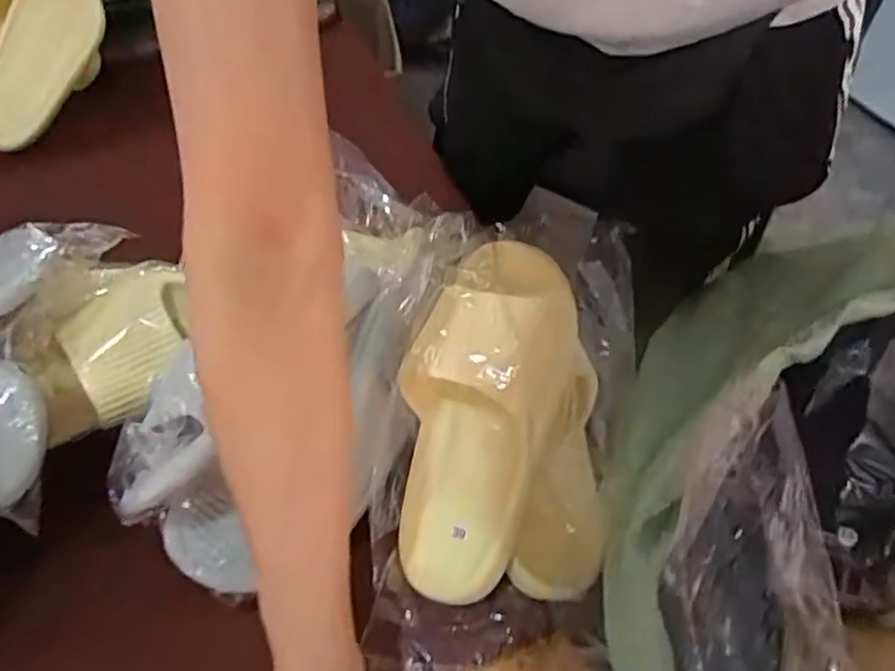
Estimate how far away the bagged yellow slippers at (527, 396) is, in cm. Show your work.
Opposite edges: (541, 189), (541, 600)
Physical size ≈ 30.8 cm
Apparent size = 600 − 189 = 411 px
Focal length ≈ 670 px
Depth = focal length × physical size / apparent size = 670 × 30.8 / 411 = 50.2 cm
